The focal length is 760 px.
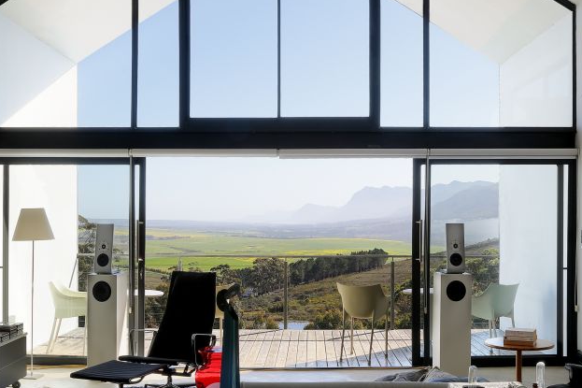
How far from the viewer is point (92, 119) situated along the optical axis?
7167 mm

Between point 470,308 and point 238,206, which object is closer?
point 470,308

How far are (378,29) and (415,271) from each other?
232cm

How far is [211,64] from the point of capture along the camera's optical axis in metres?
7.19

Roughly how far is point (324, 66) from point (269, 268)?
2.17 meters

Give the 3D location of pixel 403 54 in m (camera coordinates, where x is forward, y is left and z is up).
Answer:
(7.20, -1.06, 1.32)

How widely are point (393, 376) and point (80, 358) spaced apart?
4028mm

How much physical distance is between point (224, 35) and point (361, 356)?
339cm

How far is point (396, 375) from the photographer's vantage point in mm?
4126

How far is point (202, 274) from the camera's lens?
6319 millimetres

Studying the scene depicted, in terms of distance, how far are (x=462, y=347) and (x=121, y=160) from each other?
3597 millimetres

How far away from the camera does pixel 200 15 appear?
7215 mm

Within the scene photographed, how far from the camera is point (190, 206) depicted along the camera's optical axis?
804cm

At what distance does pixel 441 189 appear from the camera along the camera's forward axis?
7.21m

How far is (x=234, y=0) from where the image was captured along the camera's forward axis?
724 centimetres

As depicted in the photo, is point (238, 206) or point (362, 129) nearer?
point (362, 129)

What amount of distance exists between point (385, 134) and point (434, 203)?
0.80 meters

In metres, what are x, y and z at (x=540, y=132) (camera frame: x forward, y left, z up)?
(7.25, -2.37, 0.59)

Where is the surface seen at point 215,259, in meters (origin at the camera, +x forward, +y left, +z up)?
(7.98, 0.79, -0.68)

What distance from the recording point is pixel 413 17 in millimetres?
7200
